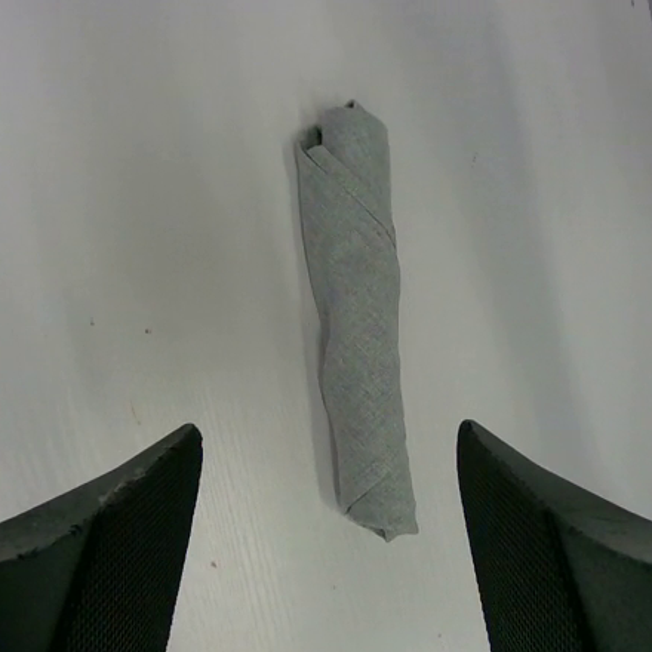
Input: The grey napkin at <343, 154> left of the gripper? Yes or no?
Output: no
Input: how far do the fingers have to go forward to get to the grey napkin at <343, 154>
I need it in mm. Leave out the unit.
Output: 239
